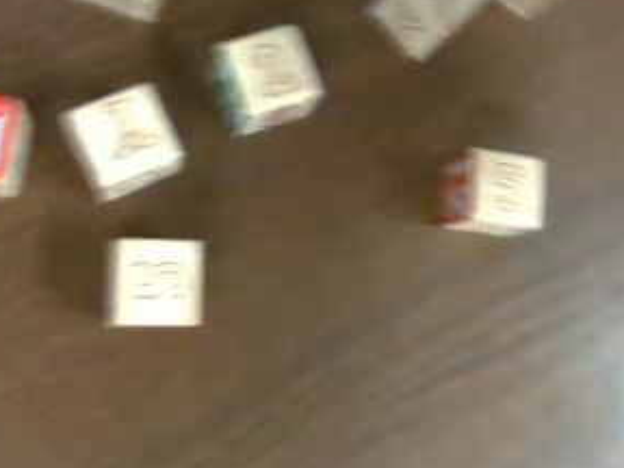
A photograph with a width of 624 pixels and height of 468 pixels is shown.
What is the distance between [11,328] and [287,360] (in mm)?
106

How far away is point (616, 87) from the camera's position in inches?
13.50

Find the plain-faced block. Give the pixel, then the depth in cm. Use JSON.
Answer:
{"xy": [157, 280], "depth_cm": 24.9}

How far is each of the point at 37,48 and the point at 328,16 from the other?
12.3 centimetres

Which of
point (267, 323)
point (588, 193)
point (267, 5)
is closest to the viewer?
point (267, 323)

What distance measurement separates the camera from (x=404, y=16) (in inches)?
11.74

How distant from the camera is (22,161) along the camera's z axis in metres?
0.274

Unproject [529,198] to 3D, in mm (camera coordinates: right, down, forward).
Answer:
(89, -15, 288)

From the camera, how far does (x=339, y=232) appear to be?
299 mm

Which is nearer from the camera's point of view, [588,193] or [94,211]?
[94,211]

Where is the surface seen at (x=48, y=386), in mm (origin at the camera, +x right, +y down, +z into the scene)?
(-99, 57, 264)

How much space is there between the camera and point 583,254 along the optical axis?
0.325 metres

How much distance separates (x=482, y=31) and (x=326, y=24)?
76mm

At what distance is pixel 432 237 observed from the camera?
0.309 m

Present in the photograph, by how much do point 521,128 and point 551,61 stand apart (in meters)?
0.039

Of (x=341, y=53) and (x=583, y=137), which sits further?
(x=583, y=137)

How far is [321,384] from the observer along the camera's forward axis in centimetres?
28.8

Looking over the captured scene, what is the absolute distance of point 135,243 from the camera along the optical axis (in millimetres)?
248
